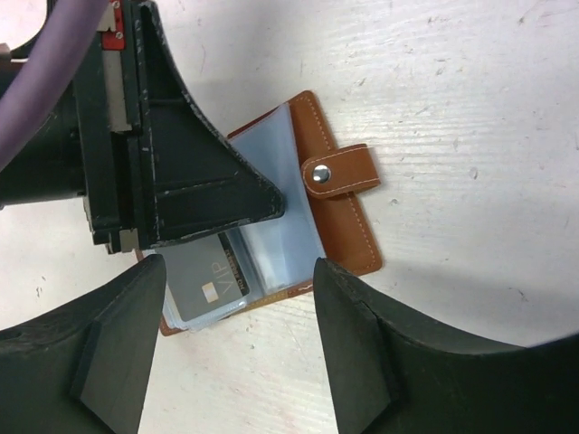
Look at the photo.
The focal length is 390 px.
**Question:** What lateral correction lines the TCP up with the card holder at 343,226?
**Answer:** 0.055 metres to the right, roughly.

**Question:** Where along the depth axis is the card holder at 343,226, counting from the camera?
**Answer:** 0.211 metres.

